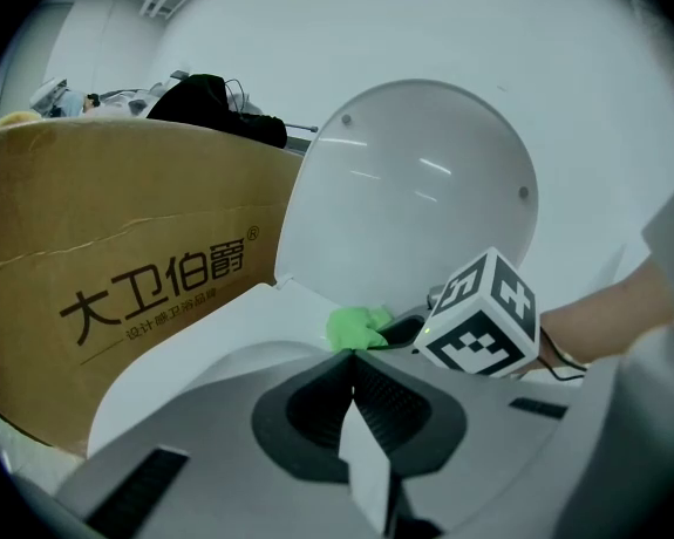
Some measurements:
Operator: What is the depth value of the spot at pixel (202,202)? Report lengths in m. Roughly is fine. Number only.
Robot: 0.23
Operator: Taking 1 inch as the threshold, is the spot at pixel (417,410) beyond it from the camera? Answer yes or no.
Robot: yes
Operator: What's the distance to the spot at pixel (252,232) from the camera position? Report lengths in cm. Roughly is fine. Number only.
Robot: 37
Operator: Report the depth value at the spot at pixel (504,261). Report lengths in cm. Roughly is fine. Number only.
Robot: 11
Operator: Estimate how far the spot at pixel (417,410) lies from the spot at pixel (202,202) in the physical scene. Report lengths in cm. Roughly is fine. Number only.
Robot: 34
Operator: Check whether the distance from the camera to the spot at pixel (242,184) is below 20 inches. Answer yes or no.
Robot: yes
